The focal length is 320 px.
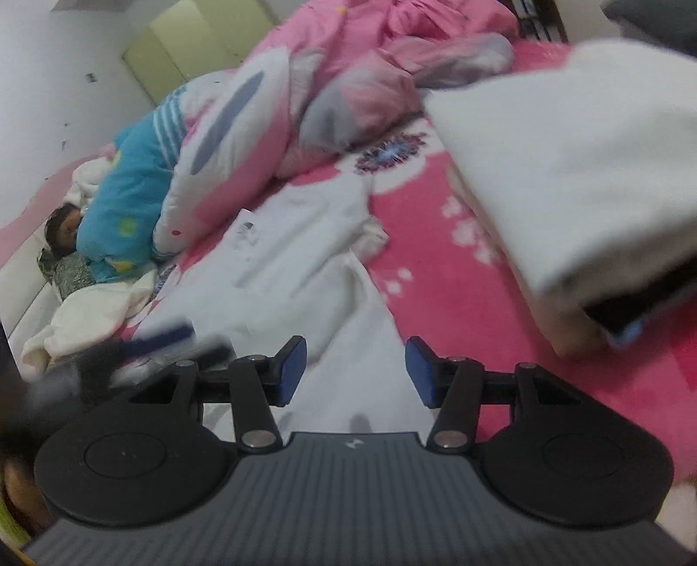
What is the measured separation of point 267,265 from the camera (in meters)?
0.411

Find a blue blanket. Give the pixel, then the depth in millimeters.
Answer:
(126, 209), 650 millimeters

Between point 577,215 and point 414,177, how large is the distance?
343 millimetres

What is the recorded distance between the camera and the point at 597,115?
100 mm

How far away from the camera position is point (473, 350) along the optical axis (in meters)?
0.184

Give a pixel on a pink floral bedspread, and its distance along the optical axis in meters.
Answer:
[440, 278], 0.246 meters

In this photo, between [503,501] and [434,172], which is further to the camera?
[434,172]

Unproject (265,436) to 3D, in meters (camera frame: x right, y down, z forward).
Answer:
(-0.019, 0.035, 0.059)

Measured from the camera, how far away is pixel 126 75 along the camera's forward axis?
1.675 meters

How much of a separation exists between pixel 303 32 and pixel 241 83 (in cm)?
20.6

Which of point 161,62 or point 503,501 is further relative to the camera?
point 161,62

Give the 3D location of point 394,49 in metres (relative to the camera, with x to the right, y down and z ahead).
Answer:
(0.093, -0.516, 0.626)

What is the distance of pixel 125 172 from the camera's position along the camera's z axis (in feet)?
2.103

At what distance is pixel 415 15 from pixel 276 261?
818 millimetres

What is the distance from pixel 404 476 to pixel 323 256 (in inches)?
11.97

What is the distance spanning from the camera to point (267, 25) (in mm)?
1746

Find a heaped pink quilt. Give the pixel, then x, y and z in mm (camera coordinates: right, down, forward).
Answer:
(348, 87), at (-12, -340, 537)

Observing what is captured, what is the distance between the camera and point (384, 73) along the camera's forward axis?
0.518m

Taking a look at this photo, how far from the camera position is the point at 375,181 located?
46.2 centimetres

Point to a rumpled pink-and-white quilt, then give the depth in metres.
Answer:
(244,130), 0.576 metres

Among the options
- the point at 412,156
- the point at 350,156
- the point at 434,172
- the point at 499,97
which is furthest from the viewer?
the point at 350,156
